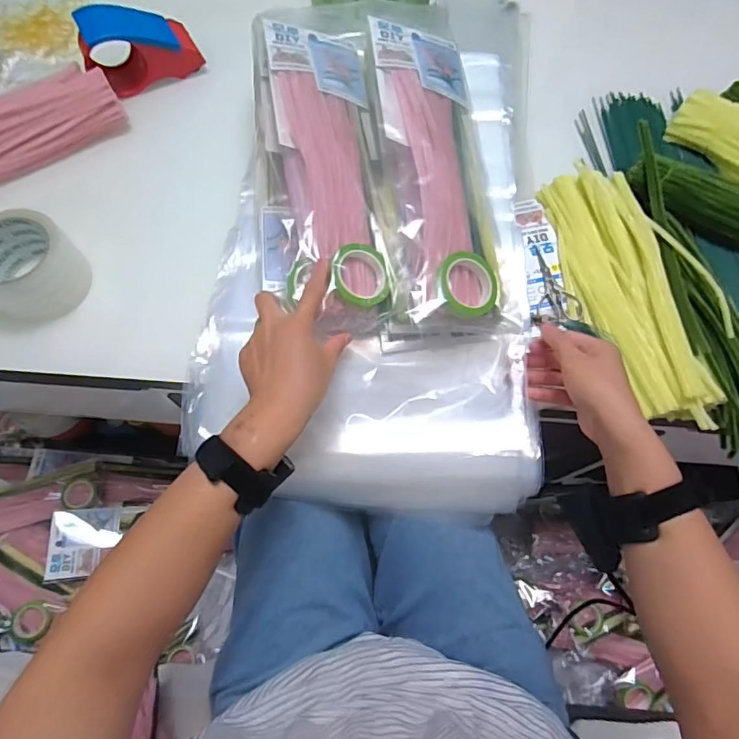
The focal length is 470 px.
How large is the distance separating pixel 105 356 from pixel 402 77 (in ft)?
2.125

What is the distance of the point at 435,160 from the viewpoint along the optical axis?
1.529 feet

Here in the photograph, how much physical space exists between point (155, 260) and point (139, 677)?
708mm

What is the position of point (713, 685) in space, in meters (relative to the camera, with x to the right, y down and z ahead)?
(0.227, 0.208, 0.310)

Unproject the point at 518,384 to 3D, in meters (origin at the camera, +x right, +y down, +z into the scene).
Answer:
(0.147, 0.015, 0.464)

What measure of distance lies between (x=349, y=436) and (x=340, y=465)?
0.032 m

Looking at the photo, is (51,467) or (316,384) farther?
(51,467)

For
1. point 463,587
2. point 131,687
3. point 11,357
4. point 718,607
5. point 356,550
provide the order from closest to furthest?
point 131,687
point 718,607
point 463,587
point 356,550
point 11,357

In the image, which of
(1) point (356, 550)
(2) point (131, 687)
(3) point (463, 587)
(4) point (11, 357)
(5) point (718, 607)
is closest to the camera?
(2) point (131, 687)

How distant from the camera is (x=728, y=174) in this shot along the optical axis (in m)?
0.614

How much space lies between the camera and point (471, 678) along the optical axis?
0.432 meters

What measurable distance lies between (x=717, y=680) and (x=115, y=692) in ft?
1.246

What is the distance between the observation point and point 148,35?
63.1 centimetres

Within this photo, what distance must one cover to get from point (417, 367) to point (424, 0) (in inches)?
23.53

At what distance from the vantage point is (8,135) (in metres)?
0.593

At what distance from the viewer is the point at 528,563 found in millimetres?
913

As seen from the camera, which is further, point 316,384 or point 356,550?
point 356,550

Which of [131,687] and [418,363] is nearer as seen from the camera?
[131,687]

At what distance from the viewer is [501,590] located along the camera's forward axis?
48.9cm

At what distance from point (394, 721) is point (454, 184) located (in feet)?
1.532

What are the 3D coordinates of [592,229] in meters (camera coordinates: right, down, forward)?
(0.258, -0.162, 0.549)

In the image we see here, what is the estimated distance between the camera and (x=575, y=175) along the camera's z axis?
56.9 cm

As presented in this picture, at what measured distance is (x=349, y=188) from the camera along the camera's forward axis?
1.542 feet
